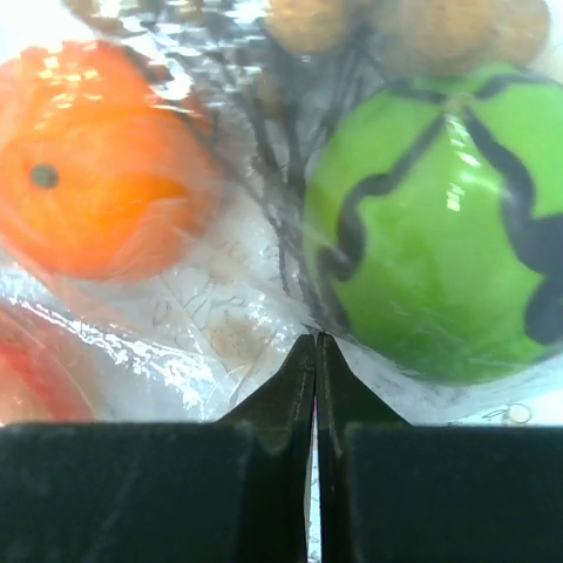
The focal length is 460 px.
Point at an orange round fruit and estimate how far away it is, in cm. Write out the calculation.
Pixel: (92, 173)
Edges: (86, 42), (96, 279)
Size in pixels = √((96 - 86)² + (279 - 42)²) = 237 px
Real size ≈ 6.9 cm
Distance = focal length · real size / size in pixels = 460 · 6.9 / 237 = 13.4 cm
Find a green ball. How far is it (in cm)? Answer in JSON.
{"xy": [469, 228], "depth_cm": 10.8}
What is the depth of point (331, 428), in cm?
7.7
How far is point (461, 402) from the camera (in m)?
0.187
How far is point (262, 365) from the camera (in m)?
0.199
